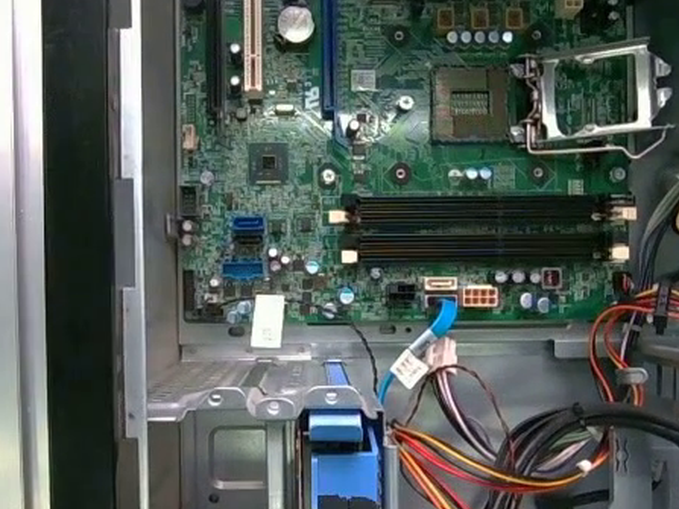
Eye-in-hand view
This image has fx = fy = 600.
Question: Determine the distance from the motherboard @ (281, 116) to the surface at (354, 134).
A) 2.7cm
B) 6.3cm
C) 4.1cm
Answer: C) 4.1cm

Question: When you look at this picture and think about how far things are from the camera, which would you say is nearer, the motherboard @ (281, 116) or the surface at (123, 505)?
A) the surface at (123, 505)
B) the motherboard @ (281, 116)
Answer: A) the surface at (123, 505)

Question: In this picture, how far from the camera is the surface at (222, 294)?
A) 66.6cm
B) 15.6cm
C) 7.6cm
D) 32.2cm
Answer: D) 32.2cm

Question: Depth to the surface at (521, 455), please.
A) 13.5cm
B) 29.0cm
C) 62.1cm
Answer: B) 29.0cm

